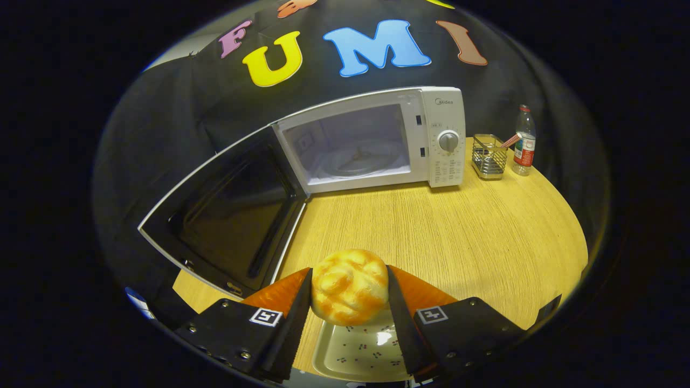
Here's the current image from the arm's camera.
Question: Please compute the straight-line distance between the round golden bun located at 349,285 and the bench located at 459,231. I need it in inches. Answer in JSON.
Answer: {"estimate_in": 9.5}

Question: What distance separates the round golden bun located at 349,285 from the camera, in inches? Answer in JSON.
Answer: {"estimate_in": 4.2}

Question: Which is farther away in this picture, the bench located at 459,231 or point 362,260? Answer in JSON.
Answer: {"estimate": "bench located at 459,231"}

